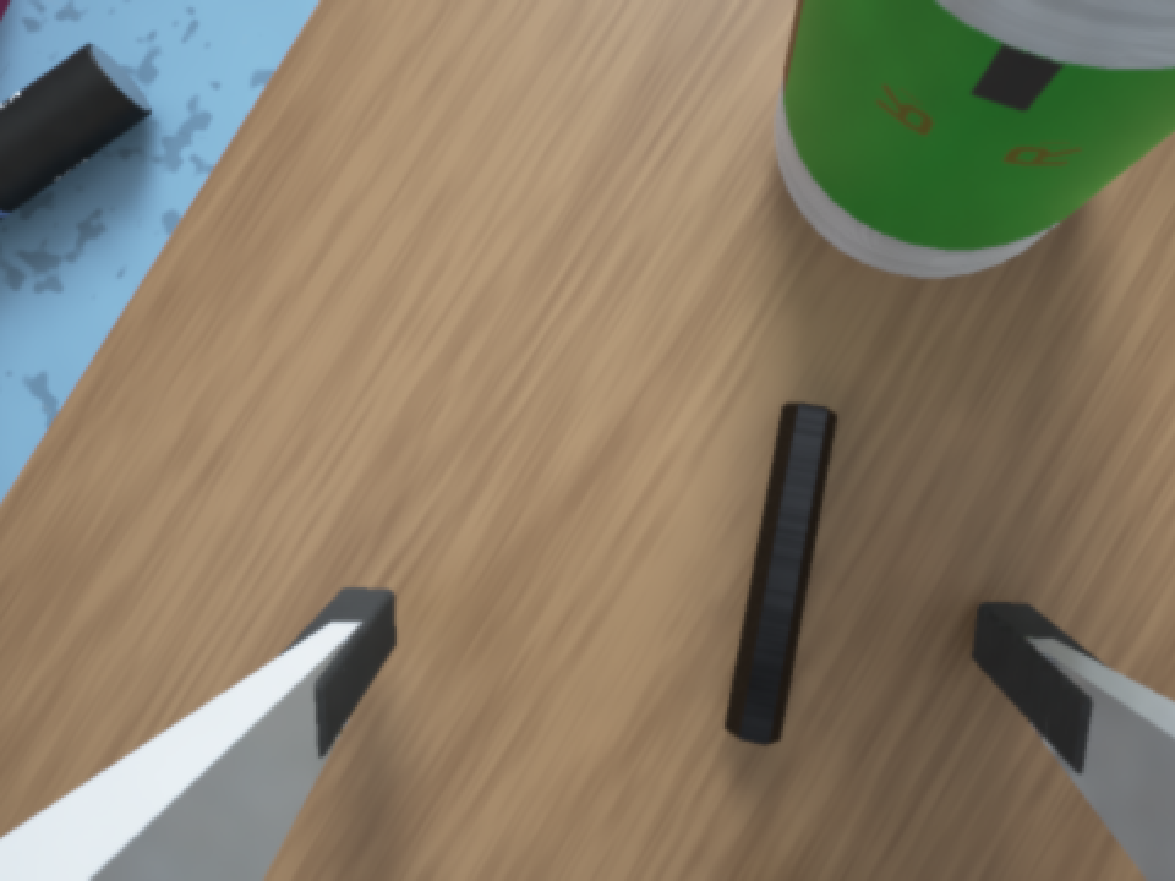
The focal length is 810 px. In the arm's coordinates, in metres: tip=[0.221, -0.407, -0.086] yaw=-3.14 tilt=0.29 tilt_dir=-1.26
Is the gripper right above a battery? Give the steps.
Battery: pixel (8, 155)
Where the gripper would land: (686, 619)
Offset right in the image ≈ -0.122 m
Offset up in the image ≈ 0.079 m
Image right, in the arm's axes = (cos(yaw), sin(yaw)) = (cos(-3.14), sin(-3.14)) = (-1.000, -0.002)
Image up, in the arm's axes = (-sin(yaw), cos(yaw)) = (0.002, -1.000)
Move = offset right × image right + offset up × image up = -0.122 × (-1.000, -0.002) + 0.079 × (0.002, -1.000) = (0.122, -0.079) m
New position = tip + move = (0.221, -0.407) + (0.122, -0.079) = (0.343, -0.486) m
Distance to move = √(0.122² + (-0.079)²) = 0.145 m
Lined up (within 0.02 m)? 0.145 ≥ 0.02, so no
